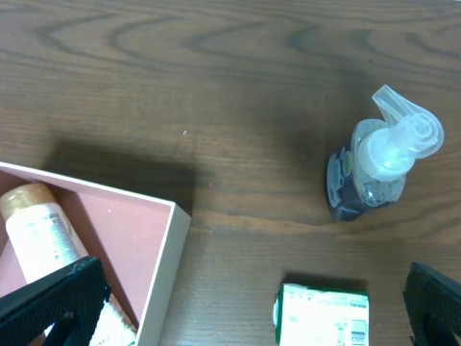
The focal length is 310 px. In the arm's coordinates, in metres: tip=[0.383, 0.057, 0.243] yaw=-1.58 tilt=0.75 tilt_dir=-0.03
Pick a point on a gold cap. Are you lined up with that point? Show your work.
Gold cap: pixel (30, 195)
Spot straight below the gripper: (245, 279)
Offset right in the image ≈ -0.217 m
Offset up in the image ≈ 0.076 m
Image right, in the arm's axes = (cos(yaw), sin(yaw)) = (cos(-1.58), sin(-1.58)) = (-0.009, -1.000)
Image up, in the arm's axes = (-sin(yaw), cos(yaw)) = (1.000, -0.009)
Move = offset right · image right + offset up · image up = -0.217 · (-0.009, -1.000) + 0.076 · (1.000, -0.009) = (0.078, 0.216) m
Goal = tip + move = (0.383, 0.057) + (0.078, 0.216) = (0.461, 0.273) m
Distance to move = √(0.078² + 0.216²) = 0.230 m
Lined up (within 0.02 m)? 0.230 ≥ 0.02, so no
